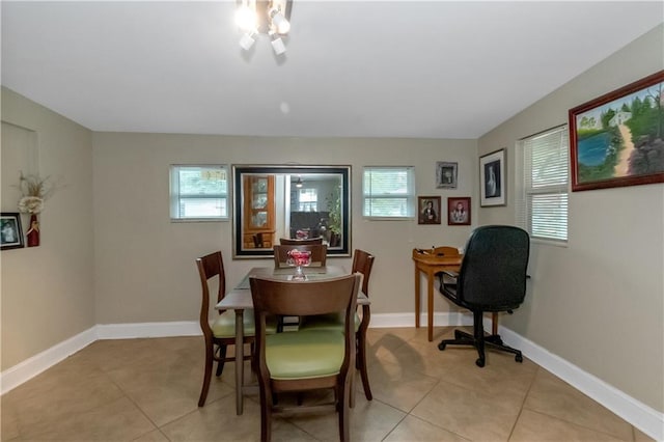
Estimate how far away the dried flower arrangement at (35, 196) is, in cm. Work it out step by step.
Opposite edges: (34, 174), (34, 214)
True span ≈ 31.7 cm
Span in the image = 214 - 174 = 40 px
Focal length ≈ 290 px
Depth = focal length · true span / span in the image = 290 · 31.7 / 40 = 229.8 cm
